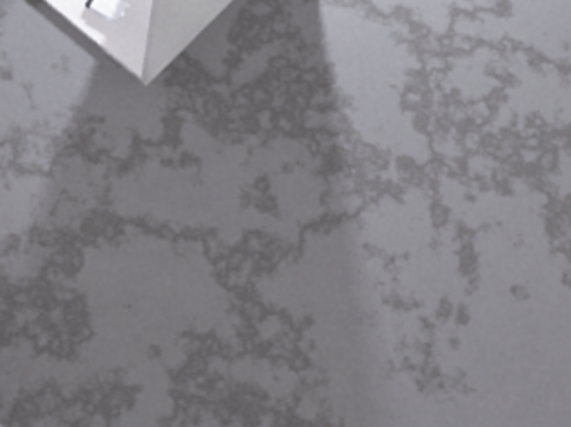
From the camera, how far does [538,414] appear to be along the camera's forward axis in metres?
1.258

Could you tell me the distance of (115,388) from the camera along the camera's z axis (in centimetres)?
118.7

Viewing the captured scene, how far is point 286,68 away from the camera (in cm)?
133.9

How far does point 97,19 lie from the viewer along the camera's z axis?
130.8cm

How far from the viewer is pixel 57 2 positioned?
1.306 metres

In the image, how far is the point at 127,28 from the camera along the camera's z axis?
1.311 meters

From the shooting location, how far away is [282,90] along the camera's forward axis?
4.360ft
